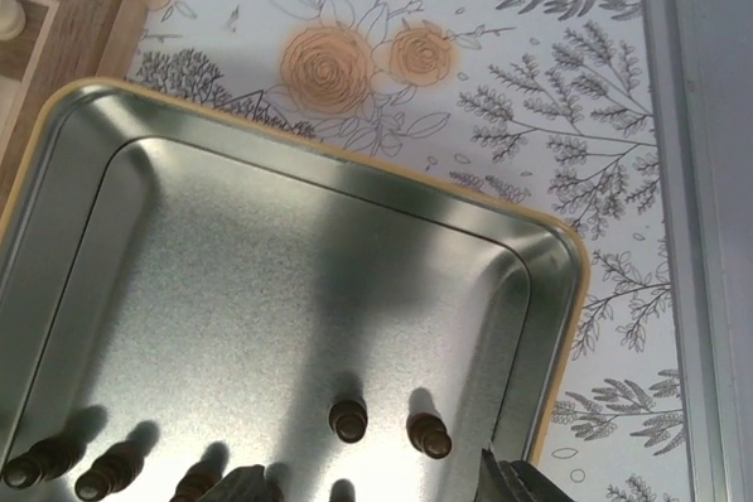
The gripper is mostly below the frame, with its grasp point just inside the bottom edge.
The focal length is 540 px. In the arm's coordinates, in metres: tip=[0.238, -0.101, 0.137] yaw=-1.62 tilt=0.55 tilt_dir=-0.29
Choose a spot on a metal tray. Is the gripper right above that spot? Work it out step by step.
Metal tray: at (241, 273)
Spot straight below the gripper: (351, 421)
Gap right in the image ≈ -0.042 m
Gap up in the image ≈ 0.057 m
Image right, in the arm's axes = (cos(yaw), sin(yaw)) = (cos(-1.62), sin(-1.62)) = (-0.049, -0.999)
Image up, in the arm's axes = (-sin(yaw), cos(yaw)) = (0.999, -0.049)
Move = gap right · image right + gap up · image up = -0.042 · (-0.049, -0.999) + 0.057 · (0.999, -0.049) = (0.059, 0.039) m
Goal = tip + move = (0.238, -0.101) + (0.059, 0.039) = (0.297, -0.062) m
Distance to move = √(0.059² + 0.039²) = 0.071 m
Lined up (within 0.02 m)? 0.071 ≥ 0.02, so no
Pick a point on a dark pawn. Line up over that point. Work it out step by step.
Dark pawn: at (48, 461)
Spot straight below the gripper: (351, 421)
Gap right in the image ≈ -0.108 m
Gap up in the image ≈ -0.013 m
Image right, in the arm's axes = (cos(yaw), sin(yaw)) = (cos(-1.62), sin(-1.62)) = (-0.049, -0.999)
Image up, in the arm's axes = (-sin(yaw), cos(yaw)) = (0.999, -0.049)
Move = gap right · image right + gap up · image up = -0.108 · (-0.049, -0.999) + (-0.013) · (0.999, -0.049) = (-0.008, 0.109) m
Goal = tip + move = (0.238, -0.101) + (-0.008, 0.109) = (0.230, 0.008) m
Distance to move = √((-0.008)² + 0.109²) = 0.109 m
Lined up to begin with (within 0.02 m)? 0.109 ≥ 0.02, so no
